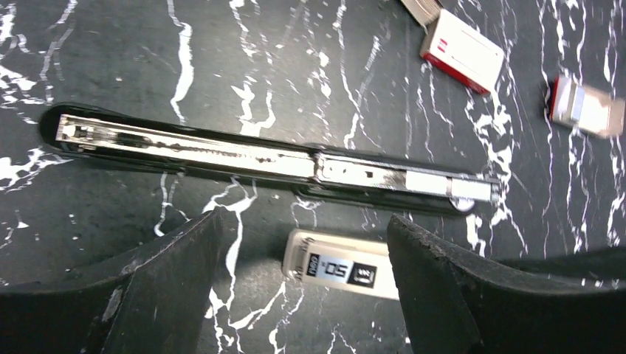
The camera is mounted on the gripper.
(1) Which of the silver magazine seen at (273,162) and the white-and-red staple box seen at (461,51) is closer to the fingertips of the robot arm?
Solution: The silver magazine
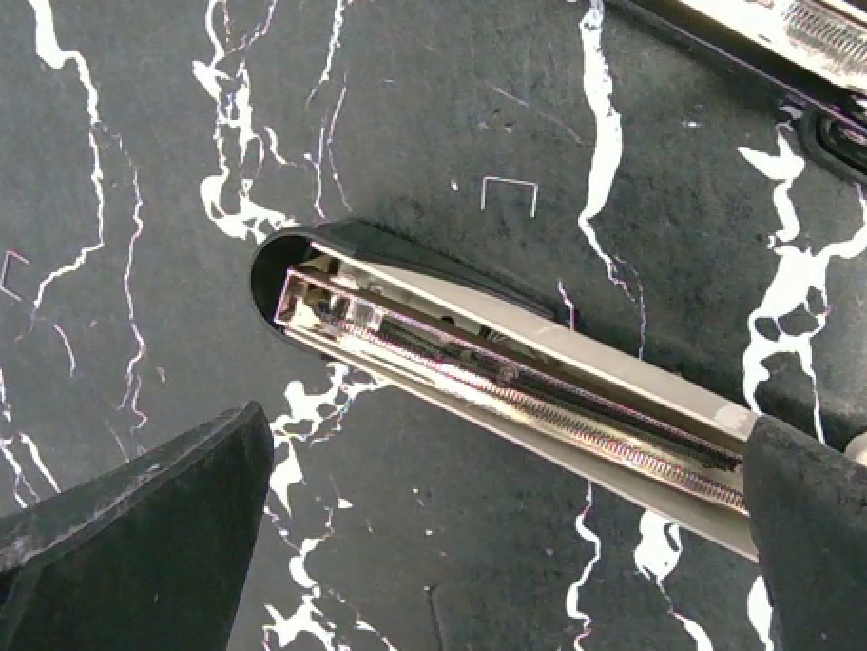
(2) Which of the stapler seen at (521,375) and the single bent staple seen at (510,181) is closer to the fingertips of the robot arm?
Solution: The stapler
